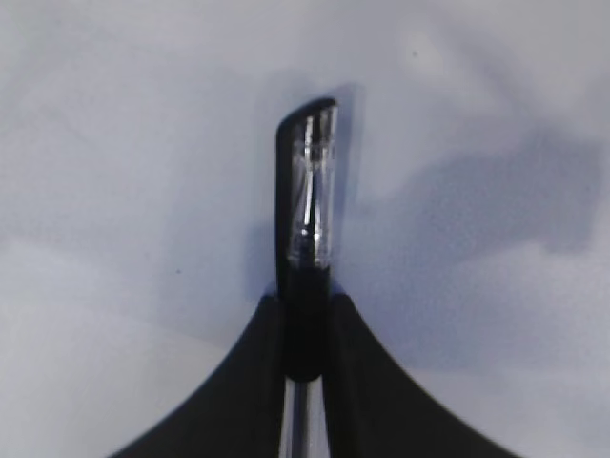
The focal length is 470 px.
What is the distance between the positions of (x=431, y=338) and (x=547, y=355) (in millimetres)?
31

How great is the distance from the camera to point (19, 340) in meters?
0.130

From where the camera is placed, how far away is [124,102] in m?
0.106

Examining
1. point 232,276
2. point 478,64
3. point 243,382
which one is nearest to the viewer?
point 243,382

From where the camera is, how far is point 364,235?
11.5 centimetres

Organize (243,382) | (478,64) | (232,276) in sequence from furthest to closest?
(232,276) → (478,64) → (243,382)

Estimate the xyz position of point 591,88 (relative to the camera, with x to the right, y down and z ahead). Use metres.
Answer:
(0.061, -0.026, 0.101)

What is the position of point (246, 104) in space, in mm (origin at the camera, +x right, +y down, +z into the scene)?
(-14, -24, 105)

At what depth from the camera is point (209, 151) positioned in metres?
0.109

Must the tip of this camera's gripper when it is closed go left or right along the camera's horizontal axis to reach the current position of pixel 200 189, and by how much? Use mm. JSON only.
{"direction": "left", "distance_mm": 24}

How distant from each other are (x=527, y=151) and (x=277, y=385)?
7.5 centimetres

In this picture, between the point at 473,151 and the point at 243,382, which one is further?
the point at 473,151

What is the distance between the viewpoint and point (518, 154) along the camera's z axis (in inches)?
4.22

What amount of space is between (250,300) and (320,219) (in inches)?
1.22

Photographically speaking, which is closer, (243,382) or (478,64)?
(243,382)

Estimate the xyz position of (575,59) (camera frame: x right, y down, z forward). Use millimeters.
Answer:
(57, -32, 100)

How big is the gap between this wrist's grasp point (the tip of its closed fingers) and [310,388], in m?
0.021

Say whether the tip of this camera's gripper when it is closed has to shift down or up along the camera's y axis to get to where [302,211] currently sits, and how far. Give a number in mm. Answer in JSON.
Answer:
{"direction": "up", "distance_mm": 25}

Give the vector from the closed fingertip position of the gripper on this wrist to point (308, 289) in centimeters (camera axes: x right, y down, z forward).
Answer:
(0.1, -0.7, -0.9)

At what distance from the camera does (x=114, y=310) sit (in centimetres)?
12.5

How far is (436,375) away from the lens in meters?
0.129

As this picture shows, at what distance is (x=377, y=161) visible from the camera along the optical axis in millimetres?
108

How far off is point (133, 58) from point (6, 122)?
0.034 meters

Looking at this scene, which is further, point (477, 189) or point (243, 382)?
point (477, 189)

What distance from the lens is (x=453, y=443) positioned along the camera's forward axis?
6.2 centimetres

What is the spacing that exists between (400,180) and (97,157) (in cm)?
7.1
